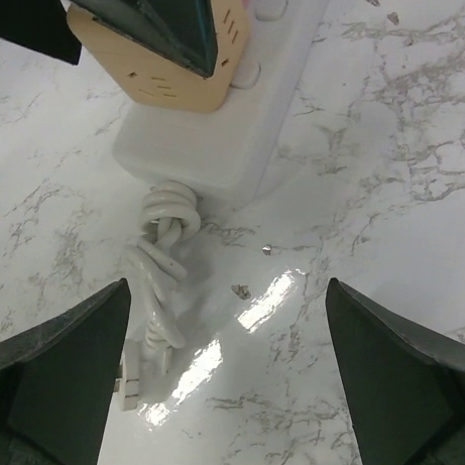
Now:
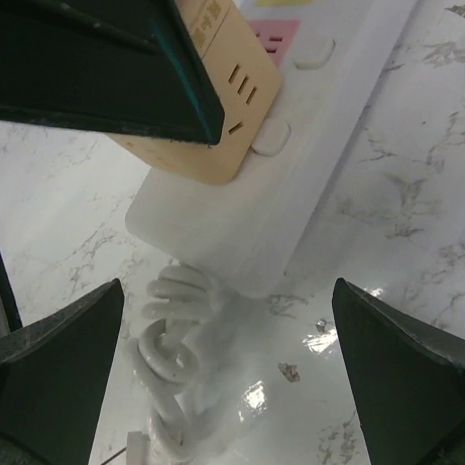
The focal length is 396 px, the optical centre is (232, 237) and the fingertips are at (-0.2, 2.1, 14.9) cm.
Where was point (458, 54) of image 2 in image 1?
[368, 32]
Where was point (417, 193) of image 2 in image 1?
[340, 139]
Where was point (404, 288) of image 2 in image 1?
[334, 214]
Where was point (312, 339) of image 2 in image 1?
[260, 262]
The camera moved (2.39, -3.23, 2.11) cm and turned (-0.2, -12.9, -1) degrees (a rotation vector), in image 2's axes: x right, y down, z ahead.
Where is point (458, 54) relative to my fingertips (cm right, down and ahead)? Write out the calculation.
In image 1: (368, 32)
Lens distortion: small
Without the rotation = (368, 32) rotated by (0.2, 12.9, 1) degrees = (483, 10)
Shift in y = 10 - 54 = -44 px
Pixels from centre = 10 - 237 = -227 px
Depth = (focal length · move down - pixels from centre · move ahead) / shift = (396 · (-3.23) - (-227) · 2.11) / (-44) = (-1279.08 - (-478.97)) / (-44) = -800.11 / (-44) = 18.2 cm
Right of the camera = (x - centre x) · depth / focal length = (458 - 232) · 18.2 / 396 = 10.4 cm
Down from the camera = (y - centre y) · depth / focal length = (54 - 237) · 18.2 / 396 = -8.4 cm
From the fingertips = (right, down, depth) - fingertips = (10.4, -8.4, 18.2) - (-0.2, 2.1, 14.9) = (10.6, -10.5, 3.3) cm
Between the fingers? no
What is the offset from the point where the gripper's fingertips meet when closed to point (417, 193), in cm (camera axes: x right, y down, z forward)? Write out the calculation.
In image 1: (340, 139)
Lens distortion: small
Without the rotation = (340, 139) rotated by (0.2, 12.9, 1) degrees = (446, 131)
Shift in y = 131 - 193 = -62 px
Pixels from centre = 131 - 237 = -106 px
Depth = (focal length · move down - pixels from centre · move ahead) / shift = (396 · (-3.23) - (-106) · 2.11) / (-62) = (-1279.08 - (-223.66)) / (-62) = -1055.42 / (-62) = 17.0 cm
Right of the camera = (x - centre x) · depth / focal length = (417 - 232) · 17.0 / 396 = 7.9 cm
Down from the camera = (y - centre y) · depth / focal length = (193 - 237) · 17.0 / 396 = -1.9 cm
From the fingertips = (right, down, depth) - fingertips = (7.9, -1.9, 17.0) - (-0.2, 2.1, 14.9) = (8.1, -4.0, 2.1) cm
Between the fingers? no
